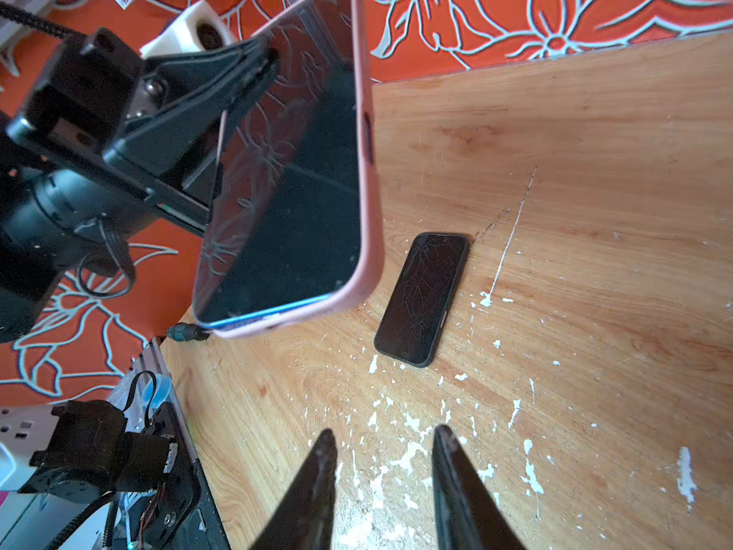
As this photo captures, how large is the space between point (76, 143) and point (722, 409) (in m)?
0.408

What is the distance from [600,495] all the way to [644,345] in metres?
0.105

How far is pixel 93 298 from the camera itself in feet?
2.069

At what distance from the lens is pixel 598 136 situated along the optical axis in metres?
0.326

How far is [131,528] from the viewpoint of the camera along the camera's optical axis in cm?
43.1

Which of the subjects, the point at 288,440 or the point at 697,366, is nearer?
the point at 697,366

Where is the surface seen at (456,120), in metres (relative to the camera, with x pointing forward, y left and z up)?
(0.485, -0.147, 0.233)

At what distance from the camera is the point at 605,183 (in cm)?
29.7

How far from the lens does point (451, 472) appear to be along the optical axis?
0.076 meters

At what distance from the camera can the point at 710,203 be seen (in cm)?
23.8

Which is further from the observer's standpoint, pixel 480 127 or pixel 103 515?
pixel 103 515

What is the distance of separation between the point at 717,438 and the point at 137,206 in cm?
38.7

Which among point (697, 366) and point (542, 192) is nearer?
point (697, 366)

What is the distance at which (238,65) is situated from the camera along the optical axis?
6.33 inches

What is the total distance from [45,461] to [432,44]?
30.93 inches

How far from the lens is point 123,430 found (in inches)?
16.66

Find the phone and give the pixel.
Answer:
[288,213]

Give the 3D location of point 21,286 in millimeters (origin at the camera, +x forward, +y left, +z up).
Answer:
(232, 240, -8)
